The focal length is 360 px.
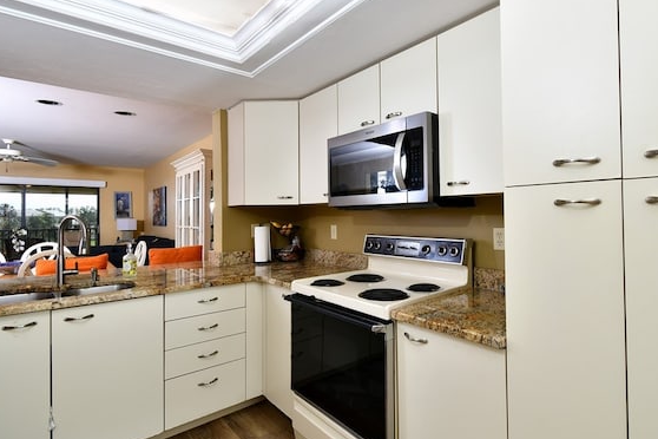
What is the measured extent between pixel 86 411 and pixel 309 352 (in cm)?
110

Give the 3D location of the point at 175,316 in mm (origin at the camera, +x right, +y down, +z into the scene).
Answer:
(-851, 542, 2052)

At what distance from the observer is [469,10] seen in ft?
5.15

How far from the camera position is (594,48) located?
3.11 ft

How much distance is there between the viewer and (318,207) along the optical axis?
116 inches

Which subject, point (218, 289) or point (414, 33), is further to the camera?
point (218, 289)

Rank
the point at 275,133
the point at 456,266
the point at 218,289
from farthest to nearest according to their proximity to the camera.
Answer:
the point at 275,133 → the point at 218,289 → the point at 456,266

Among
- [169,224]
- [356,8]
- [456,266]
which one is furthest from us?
[169,224]

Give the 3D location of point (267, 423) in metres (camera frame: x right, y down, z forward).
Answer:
(-0.37, 1.23, 2.19)

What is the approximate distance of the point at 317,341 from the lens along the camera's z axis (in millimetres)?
1795

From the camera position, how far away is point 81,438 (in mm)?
1776

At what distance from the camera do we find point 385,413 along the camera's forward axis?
1431 millimetres

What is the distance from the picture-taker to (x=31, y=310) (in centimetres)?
166

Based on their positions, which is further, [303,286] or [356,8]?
[303,286]

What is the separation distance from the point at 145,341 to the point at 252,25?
1.72m

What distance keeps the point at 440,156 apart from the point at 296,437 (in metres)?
1.66

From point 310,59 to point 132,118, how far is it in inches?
121

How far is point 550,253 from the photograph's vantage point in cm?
103

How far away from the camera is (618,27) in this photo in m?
0.91

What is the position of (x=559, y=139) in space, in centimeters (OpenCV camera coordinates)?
(66, -23, 101)

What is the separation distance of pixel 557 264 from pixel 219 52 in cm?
194

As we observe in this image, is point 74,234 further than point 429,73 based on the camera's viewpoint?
Yes

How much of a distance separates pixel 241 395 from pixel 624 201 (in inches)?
87.4
